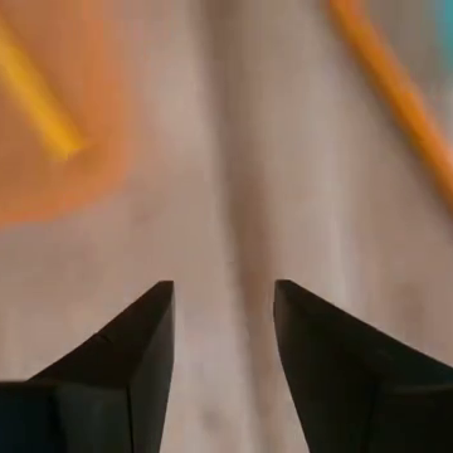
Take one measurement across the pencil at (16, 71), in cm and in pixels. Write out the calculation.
Actual size ~ 1.2 cm
Endpoints: (3, 82), (31, 61)
Size in the image = sqrt((31 - 3)**2 + (82 - 61)**2) = 35 px
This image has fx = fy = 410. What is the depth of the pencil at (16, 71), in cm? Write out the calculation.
Depth = focal length * actual size / size in the image = 410 * 1.2 / 35 = 14.1 cm
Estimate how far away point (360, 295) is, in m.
0.153
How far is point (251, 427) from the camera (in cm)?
15.6
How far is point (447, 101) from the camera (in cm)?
15.0
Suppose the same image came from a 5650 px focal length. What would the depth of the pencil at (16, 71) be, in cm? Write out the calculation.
Depth = focal length * actual size / size in the image = 5650 * 1.2 / 35 = 193.7 cm
